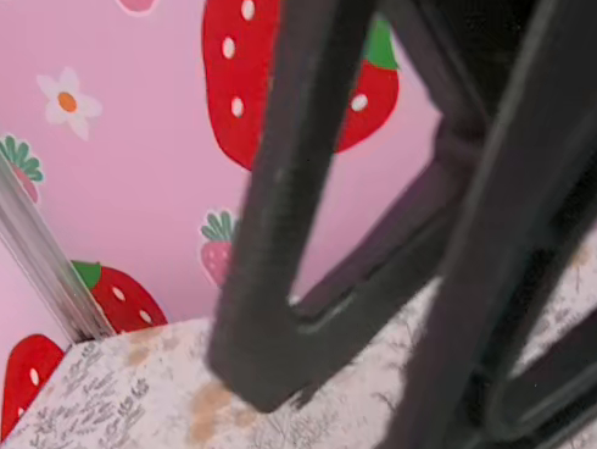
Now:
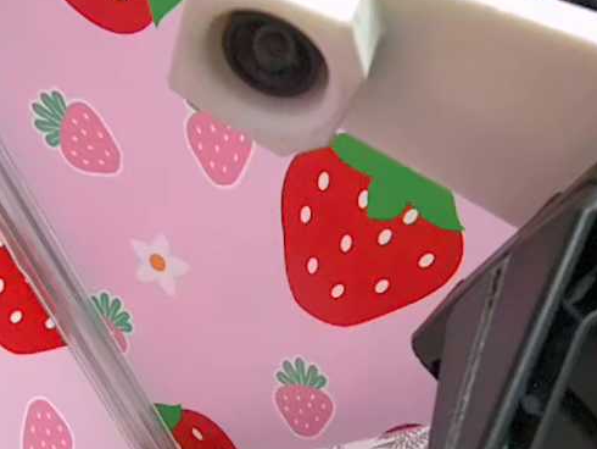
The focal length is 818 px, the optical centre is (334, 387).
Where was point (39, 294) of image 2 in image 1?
out of view
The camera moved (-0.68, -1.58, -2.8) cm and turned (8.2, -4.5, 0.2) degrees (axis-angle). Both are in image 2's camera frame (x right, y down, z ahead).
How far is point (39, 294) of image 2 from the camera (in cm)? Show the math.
In image 1: out of view, so can't triangulate
Depth by eye ≈ 85.8 cm
